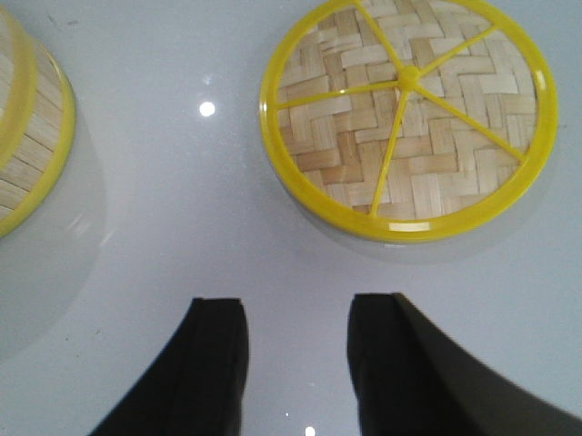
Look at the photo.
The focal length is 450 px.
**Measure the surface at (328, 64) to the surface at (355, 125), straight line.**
approximately 5.7 centimetres

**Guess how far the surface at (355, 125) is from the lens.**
approximately 32.5 centimetres

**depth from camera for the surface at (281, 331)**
approximately 32.1 centimetres

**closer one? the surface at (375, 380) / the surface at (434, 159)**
the surface at (375, 380)

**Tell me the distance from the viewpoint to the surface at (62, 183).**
approximately 36.9 centimetres

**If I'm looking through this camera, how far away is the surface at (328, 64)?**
approximately 34.4 centimetres

